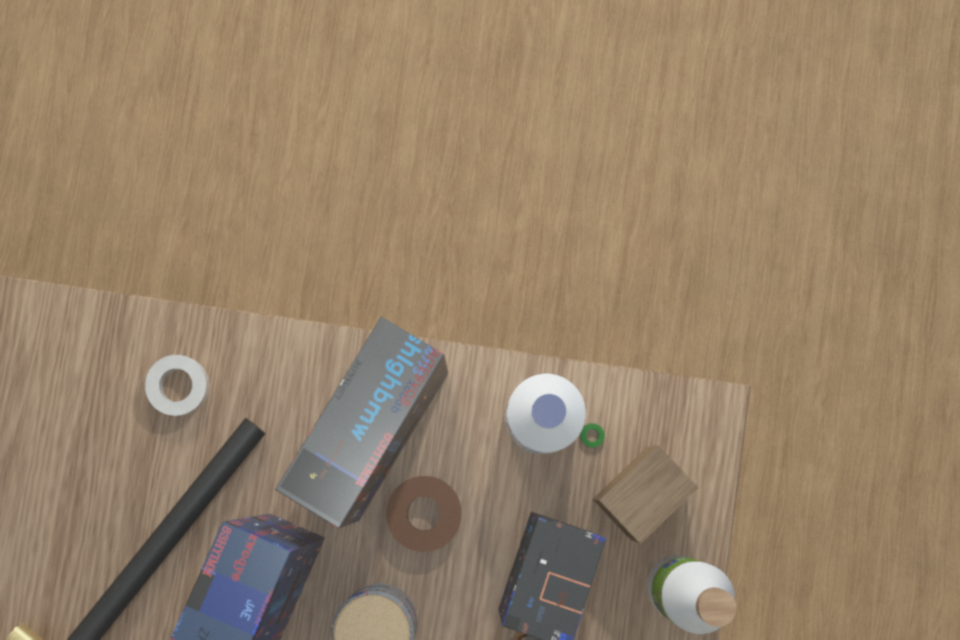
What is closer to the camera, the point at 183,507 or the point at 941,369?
the point at 183,507

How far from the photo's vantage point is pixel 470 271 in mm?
2181

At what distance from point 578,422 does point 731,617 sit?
23.0 cm

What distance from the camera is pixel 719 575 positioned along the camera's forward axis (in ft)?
4.212

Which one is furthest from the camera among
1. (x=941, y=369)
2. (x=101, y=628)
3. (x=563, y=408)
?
(x=941, y=369)

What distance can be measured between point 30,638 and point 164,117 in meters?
0.997

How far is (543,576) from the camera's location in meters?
1.265

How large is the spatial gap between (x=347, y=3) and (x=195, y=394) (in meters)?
0.960

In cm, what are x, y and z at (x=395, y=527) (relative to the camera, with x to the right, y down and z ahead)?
(-7.9, 19.5, 141.7)

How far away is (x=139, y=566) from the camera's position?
1406 millimetres

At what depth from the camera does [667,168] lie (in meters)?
2.199

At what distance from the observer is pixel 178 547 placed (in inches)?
56.42

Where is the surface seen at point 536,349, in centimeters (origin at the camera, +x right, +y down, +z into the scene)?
(8.1, 4.2, 217.0)

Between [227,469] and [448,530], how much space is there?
0.216m

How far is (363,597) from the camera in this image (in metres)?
1.312

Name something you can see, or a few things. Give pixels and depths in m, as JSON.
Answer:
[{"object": "box", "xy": [550, 579], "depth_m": 1.265}, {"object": "gear", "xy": [586, 440], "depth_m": 1.438}]

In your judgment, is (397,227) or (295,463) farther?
(397,227)

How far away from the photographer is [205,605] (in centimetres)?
115.4
